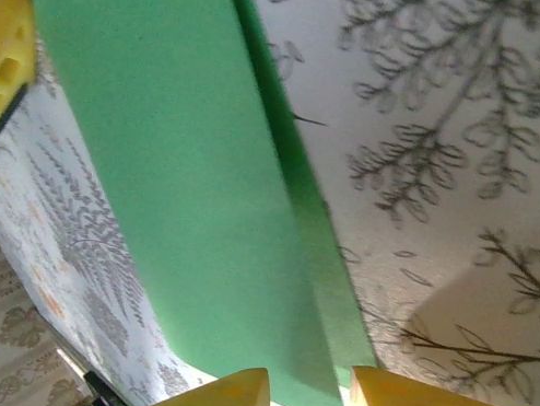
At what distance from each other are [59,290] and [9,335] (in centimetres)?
35.4

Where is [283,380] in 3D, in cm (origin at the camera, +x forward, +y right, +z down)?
(12.5, 0.4, 5.3)

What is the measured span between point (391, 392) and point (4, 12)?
0.145 meters

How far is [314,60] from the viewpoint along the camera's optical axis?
0.066m

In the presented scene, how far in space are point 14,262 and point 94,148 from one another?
45.2cm

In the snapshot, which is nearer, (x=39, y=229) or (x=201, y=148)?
(x=201, y=148)

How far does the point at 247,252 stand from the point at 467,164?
63 millimetres

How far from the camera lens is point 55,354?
678 mm

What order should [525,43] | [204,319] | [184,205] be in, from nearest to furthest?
1. [525,43]
2. [184,205]
3. [204,319]

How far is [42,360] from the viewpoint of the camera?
66.6cm

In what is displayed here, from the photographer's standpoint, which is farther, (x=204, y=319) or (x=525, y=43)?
(x=204, y=319)

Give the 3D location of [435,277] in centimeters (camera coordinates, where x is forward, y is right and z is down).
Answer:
(6.6, 2.7, 1.2)

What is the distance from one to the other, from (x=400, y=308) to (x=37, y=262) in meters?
0.382

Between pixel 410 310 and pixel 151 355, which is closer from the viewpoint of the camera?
pixel 410 310

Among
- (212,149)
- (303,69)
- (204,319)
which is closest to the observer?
(303,69)

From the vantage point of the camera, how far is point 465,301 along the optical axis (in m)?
0.064

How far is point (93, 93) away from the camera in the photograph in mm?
132

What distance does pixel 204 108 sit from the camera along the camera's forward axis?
93mm

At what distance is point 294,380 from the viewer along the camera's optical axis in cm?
12.0

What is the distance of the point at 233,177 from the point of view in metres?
0.096

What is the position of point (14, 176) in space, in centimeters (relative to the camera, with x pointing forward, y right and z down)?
(28.0, -15.9, -1.6)

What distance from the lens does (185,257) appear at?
0.450 ft

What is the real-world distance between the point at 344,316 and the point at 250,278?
0.031 m
